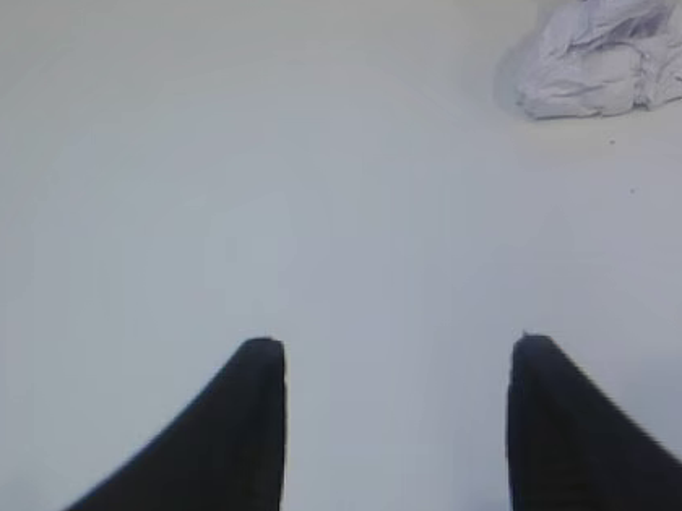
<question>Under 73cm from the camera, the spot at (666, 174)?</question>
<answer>yes</answer>
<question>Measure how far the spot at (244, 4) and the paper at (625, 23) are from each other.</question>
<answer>23.2cm</answer>
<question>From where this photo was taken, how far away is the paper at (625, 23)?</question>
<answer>40.1cm</answer>
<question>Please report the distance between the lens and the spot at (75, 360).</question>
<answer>37.7cm</answer>
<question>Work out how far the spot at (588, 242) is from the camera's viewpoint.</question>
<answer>38.3cm</answer>
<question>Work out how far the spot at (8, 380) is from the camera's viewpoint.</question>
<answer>37.5cm</answer>
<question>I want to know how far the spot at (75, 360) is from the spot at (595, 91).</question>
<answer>29.1cm</answer>
